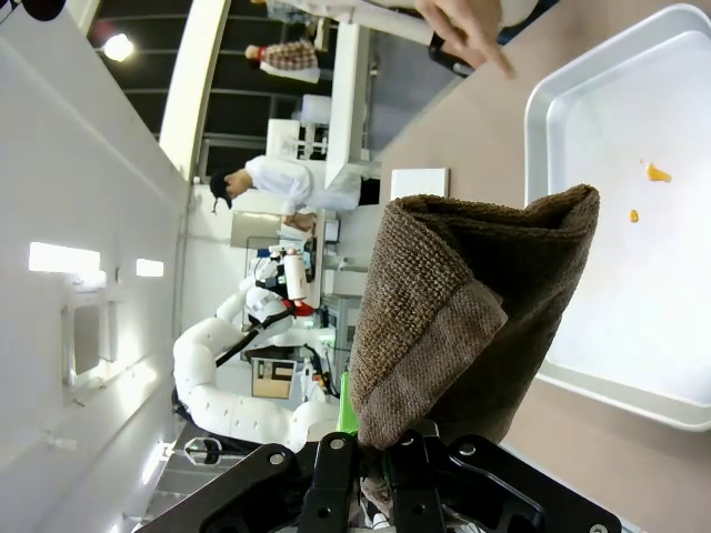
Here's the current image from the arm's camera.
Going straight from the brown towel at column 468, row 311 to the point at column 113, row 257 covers 12.3 feet.
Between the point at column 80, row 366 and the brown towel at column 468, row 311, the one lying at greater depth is the point at column 80, row 366.
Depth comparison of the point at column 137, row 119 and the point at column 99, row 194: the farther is the point at column 137, row 119.
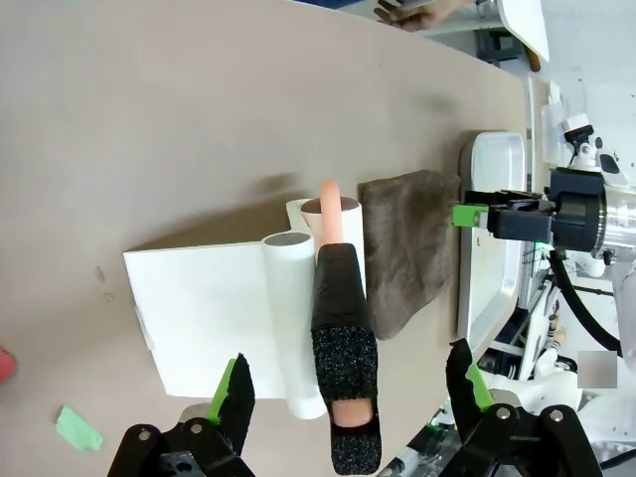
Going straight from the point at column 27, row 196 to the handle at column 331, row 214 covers 0.6 feet.
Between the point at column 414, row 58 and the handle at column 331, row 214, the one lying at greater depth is the point at column 414, row 58.
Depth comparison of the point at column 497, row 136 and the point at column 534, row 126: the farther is the point at column 534, row 126.
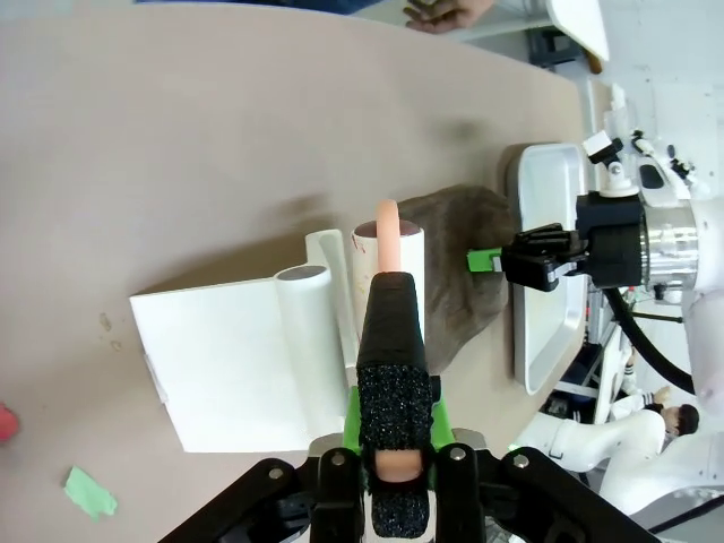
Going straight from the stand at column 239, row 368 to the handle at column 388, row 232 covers 0.3 feet.
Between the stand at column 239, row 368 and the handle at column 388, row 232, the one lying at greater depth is the stand.
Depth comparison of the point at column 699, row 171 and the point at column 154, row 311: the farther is the point at column 699, row 171.
